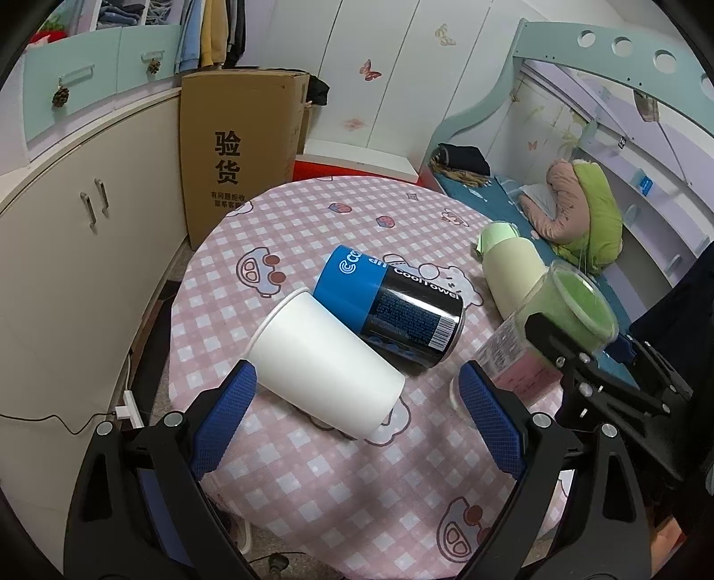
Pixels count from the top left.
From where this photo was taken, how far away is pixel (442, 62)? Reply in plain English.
Estimated at 1132 mm.
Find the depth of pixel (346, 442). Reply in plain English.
Approximately 169 mm.
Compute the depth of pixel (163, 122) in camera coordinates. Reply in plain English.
I'd estimate 631 mm.
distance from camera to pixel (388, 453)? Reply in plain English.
Its depth is about 169 mm.
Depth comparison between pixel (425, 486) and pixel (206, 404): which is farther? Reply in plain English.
Pixel (425, 486) sits farther back.
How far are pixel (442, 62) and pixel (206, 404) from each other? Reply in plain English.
The distance is about 1791 mm.
